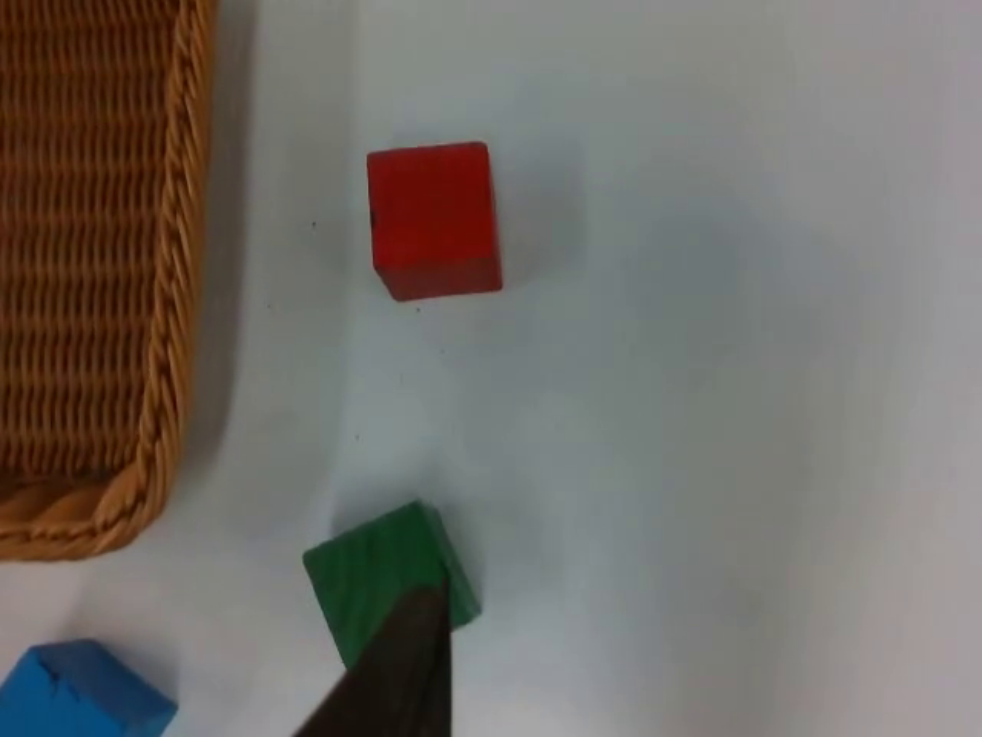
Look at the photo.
- Pushing it toward the image centre, which direction does the blue cube located at (66, 690) go: left or right?
- right
- With pixel rows counted downward from the top edge, which has the larger row number, the green cube located at (401, 551) or the red cube located at (431, 192)?
- the green cube
- One person says the green cube located at (401, 551) is left of the blue cube located at (66, 690) in the camera view; another says right. Which word did the correct person use: left or right?
- right
